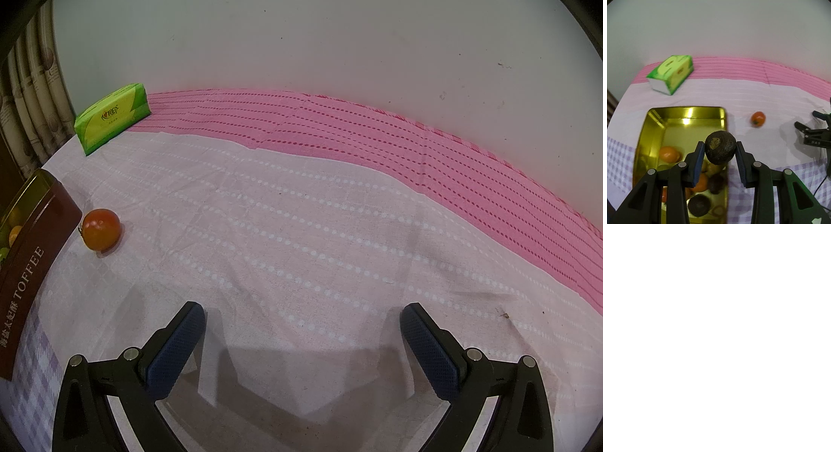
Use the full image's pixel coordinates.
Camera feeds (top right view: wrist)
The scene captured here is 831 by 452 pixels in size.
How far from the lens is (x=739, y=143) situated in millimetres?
109

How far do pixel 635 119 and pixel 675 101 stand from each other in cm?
13.8

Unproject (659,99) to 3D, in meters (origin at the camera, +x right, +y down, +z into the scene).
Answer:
(-0.179, -0.040, 0.282)

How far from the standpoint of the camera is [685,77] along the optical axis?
1.046 ft

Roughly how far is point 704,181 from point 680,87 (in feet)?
0.871

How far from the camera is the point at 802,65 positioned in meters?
0.348

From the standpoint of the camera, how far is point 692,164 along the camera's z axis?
7.7cm

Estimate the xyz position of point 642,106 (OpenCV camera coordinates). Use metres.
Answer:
(-0.237, -0.019, 0.269)

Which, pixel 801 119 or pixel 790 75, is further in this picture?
pixel 790 75

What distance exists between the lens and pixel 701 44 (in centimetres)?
35.3

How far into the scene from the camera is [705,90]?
0.293m

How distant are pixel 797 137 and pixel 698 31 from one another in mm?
465

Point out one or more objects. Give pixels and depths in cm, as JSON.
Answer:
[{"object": "gold tin", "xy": [688, 113], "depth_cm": 22.2}, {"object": "green tissue pack", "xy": [671, 74], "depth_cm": 25.5}, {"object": "red-orange tomato", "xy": [758, 119], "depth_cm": 21.2}, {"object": "dark brown round fruit", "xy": [721, 147], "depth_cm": 10.4}]

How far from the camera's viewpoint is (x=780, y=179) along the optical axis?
58 millimetres

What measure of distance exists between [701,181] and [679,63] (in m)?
0.305

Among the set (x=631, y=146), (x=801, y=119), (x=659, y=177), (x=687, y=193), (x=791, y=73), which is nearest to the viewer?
(x=659, y=177)

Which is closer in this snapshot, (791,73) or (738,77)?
(738,77)

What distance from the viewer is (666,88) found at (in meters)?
0.265
